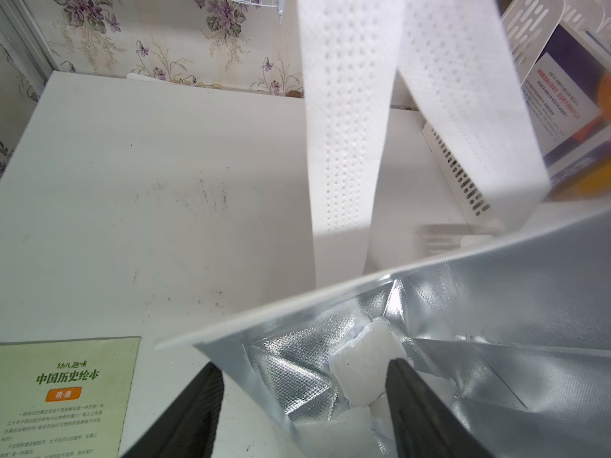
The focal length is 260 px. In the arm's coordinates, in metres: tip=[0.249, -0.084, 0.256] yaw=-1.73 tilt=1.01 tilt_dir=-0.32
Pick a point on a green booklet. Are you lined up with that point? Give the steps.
Green booklet: pixel (37, 392)
Where the gripper would land if lowered straight down: (257, 379)
Offset right in the image ≈ -0.220 m
Offset up in the image ≈ -0.010 m
Image right, in the arm's axes = (cos(yaw), sin(yaw)) = (cos(-1.73), sin(-1.73)) = (-0.159, -0.987)
Image up, in the arm's axes = (-sin(yaw), cos(yaw)) = (0.987, -0.159)
Move = offset right · image right + offset up · image up = -0.220 · (-0.159, -0.987) + (-0.010) · (0.987, -0.159) = (0.025, 0.219) m
New position = tip + move = (0.249, -0.084) + (0.025, 0.219) = (0.274, 0.135) m
Length of the move = √(0.025² + 0.219²) = 0.220 m
Lined up (within 0.02 m)? 0.220 ≥ 0.02, so no
